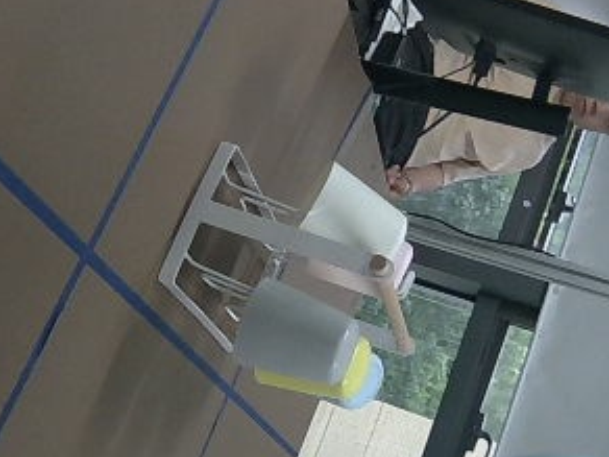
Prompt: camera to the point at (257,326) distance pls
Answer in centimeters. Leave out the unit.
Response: 75.4

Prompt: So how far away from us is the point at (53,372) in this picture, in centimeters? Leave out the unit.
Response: 66.9

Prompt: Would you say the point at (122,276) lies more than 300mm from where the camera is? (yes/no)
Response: yes

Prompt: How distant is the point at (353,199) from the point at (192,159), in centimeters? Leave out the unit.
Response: 13.3

